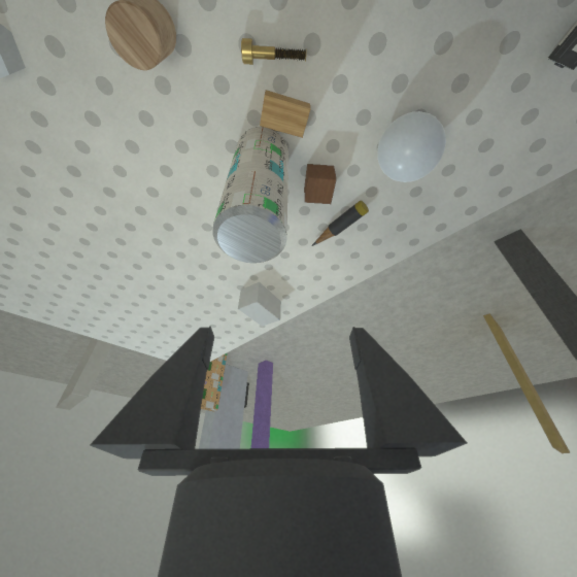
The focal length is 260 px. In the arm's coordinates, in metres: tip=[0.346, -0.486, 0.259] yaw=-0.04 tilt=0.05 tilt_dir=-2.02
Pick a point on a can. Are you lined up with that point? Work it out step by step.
Can: at (255, 199)
Spot straight below the gripper: (288, 132)
Offset right in the image ≈ -0.020 m
Offset up in the image ≈ 0.006 m (as if seen from straight overhead; perspective puts the point's pixel below the landing spot)
Image right, in the arm's axes = (cos(yaw), sin(yaw)) = (cos(-0.04), sin(-0.04)) = (0.999, -0.040)
Image up, in the arm's axes = (-sin(yaw), cos(yaw)) = (0.040, 0.999)
Move = offset right × image right + offset up × image up = -0.020 × (0.999, -0.040) + 0.006 × (0.040, 0.999) = (-0.020, 0.007) m
Target = tip + move = (0.346, -0.486) + (-0.020, 0.007) = (0.326, -0.479) m
Length of the move = √((-0.020)² + 0.007²) = 0.021 m
Lined up (within 0.02 m)? 0.021 ≥ 0.02, so no
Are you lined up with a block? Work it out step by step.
Block: at (284, 113)
Spot straight below the gripper: (288, 132)
Offset right in the image ≈ -0.003 m
Offset up in the image ≈ 0.021 m
Image right, in the arm's axes = (cos(yaw), sin(yaw)) = (cos(-0.04), sin(-0.04)) = (0.999, -0.040)
Image up, in the arm's axes = (-sin(yaw), cos(yaw)) = (0.040, 0.999)
Move = offset right × image right + offset up × image up = -0.003 × (0.999, -0.040) + 0.021 × (0.040, 0.999) = (-0.002, 0.021) m
Target = tip + move = (0.346, -0.486) + (-0.002, 0.021) = (0.344, -0.465) m
Length of the move = √((-0.002)² + 0.021²) = 0.021 m
Lined up (within 0.02 m)? 0.021 ≥ 0.02, so no
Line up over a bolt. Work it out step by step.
Bolt: at (268, 53)
Spot straight below the gripper: (288, 132)
Offset right in the image ≈ -0.015 m
Offset up in the image ≈ 0.060 m
Image right, in the arm's axes = (cos(yaw), sin(yaw)) = (cos(-0.04), sin(-0.04)) = (0.999, -0.040)
Image up, in the arm's axes = (-sin(yaw), cos(yaw)) = (0.040, 0.999)
Move = offset right × image right + offset up × image up = -0.015 × (0.999, -0.040) + 0.060 × (0.040, 0.999) = (-0.013, 0.061) m
Target = tip + move = (0.346, -0.486) + (-0.013, 0.061) = (0.333, -0.425) m
Length of the move = √((-0.013)² + 0.061²) = 0.062 m
Lined up before the move (within 0.02 m)? 0.062 ≥ 0.02, so no
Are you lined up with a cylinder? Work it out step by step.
Cylinder: at (140, 32)
Spot straight below the gripper: (288, 132)
Offset right in the image ≈ -0.097 m
Offset up in the image ≈ 0.074 m
Image right, in the arm's axes = (cos(yaw), sin(yaw)) = (cos(-0.04), sin(-0.04)) = (0.999, -0.040)
Image up, in the arm's axes = (-sin(yaw), cos(yaw)) = (0.040, 0.999)
Move = offset right × image right + offset up × image up = -0.097 × (0.999, -0.040) + 0.074 × (0.040, 0.999) = (-0.094, 0.078) m
Target = tip + move = (0.346, -0.486) + (-0.094, 0.078) = (0.252, -0.408) m
Length of the move = √((-0.094)² + 0.078²) = 0.122 m
Lined up (within 0.02 m)? 0.122 ≥ 0.02, so no
